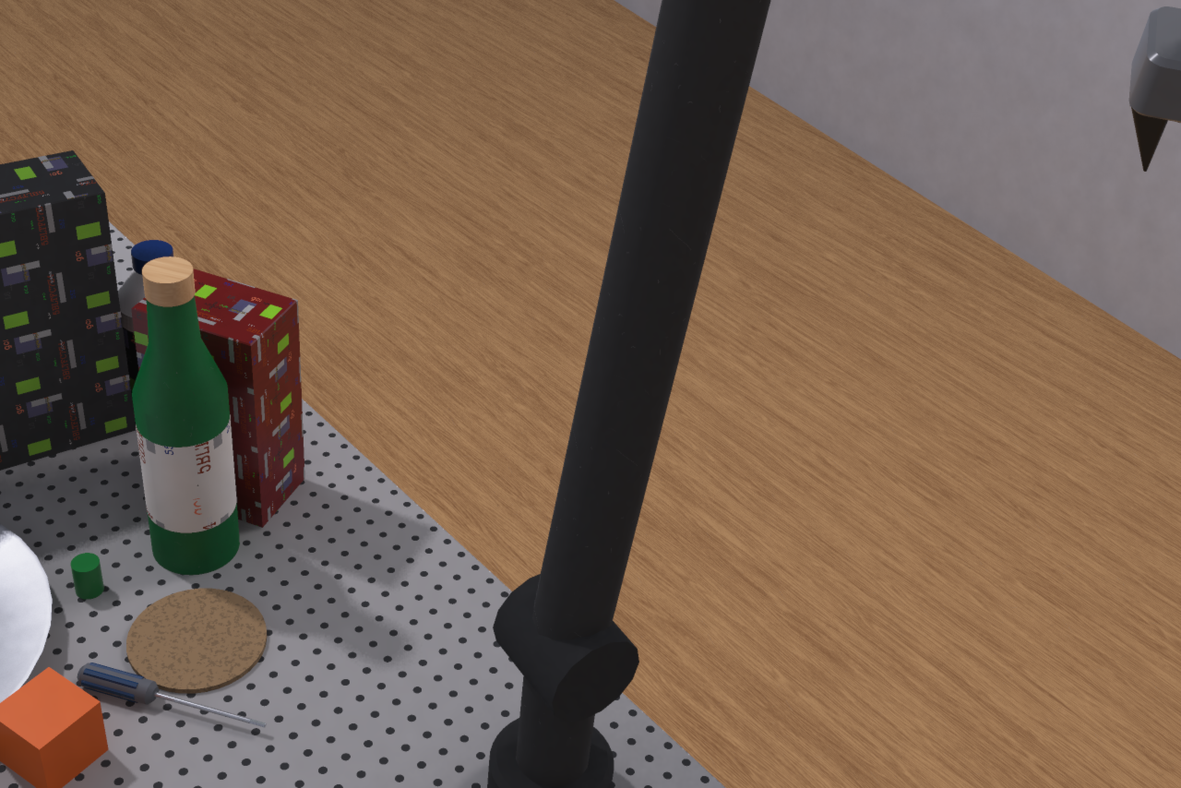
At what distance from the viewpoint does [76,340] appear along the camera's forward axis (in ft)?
3.378

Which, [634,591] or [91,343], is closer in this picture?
[91,343]

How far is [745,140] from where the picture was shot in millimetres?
3513

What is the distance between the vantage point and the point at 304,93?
11.476ft

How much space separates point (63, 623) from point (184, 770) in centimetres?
15.3

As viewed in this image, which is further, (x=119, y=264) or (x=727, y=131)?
(x=119, y=264)

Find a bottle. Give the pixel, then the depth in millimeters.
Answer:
(184, 430), 913 millimeters

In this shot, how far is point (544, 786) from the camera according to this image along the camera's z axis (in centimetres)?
83.4

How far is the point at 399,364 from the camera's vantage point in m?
2.660

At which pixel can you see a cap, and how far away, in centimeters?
[87,576], 95.0 centimeters

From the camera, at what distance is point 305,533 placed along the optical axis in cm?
103.2

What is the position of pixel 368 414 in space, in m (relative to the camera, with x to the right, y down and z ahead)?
(-0.393, 0.037, 2.536)

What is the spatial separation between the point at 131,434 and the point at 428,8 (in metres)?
3.078

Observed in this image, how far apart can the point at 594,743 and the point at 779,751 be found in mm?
1226

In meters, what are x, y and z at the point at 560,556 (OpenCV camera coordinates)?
(-0.015, 0.084, 0.737)

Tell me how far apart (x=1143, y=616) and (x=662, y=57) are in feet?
6.511

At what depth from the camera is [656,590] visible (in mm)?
2255

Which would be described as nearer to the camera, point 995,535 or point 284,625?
point 284,625

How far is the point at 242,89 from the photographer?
137.12 inches
